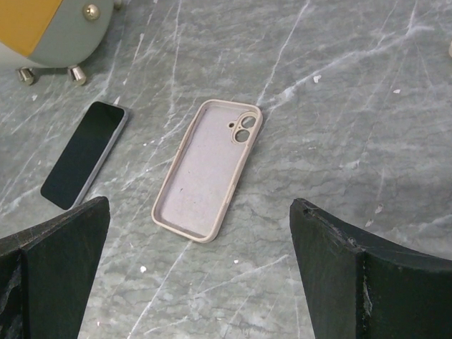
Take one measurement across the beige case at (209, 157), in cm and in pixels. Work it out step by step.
Real size ≈ 15.4 cm
Edges: (179, 233), (232, 102)
Size in the image = √((232 - 179)² + (233 - 102)²) = 141 px
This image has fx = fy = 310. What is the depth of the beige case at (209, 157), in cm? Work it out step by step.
Distance = focal length · real size / size in the image = 310 · 15.4 / 141 = 33.9 cm
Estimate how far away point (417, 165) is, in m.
0.259
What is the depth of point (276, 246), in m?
0.275
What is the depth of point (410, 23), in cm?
31.3
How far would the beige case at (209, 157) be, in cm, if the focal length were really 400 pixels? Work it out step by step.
Distance = focal length · real size / size in the image = 400 · 15.4 / 141 = 43.7 cm
